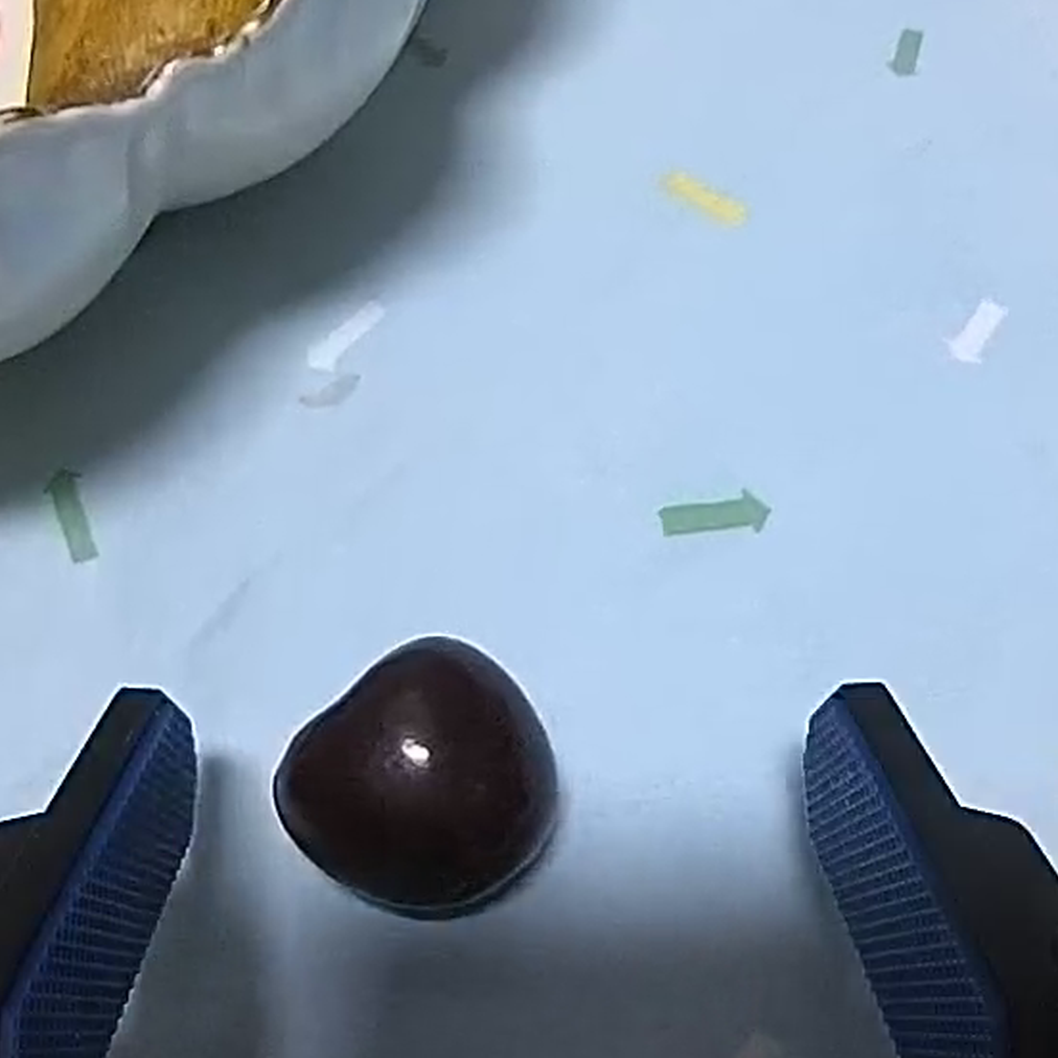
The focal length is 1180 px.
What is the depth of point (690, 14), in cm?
22.1
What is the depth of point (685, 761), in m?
0.133
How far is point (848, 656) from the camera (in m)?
0.138
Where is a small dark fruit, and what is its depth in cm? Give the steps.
Position in the image: (420, 792)
Edges: (343, 693), (512, 881)
Apparent size = sqrt((512 - 343)^2 + (881 - 693)^2) = 253 px
True size: about 2.6 cm
Distance from the camera = focal length * true size / apparent size = 1180 * 2.6 / 253 = 12.1 cm
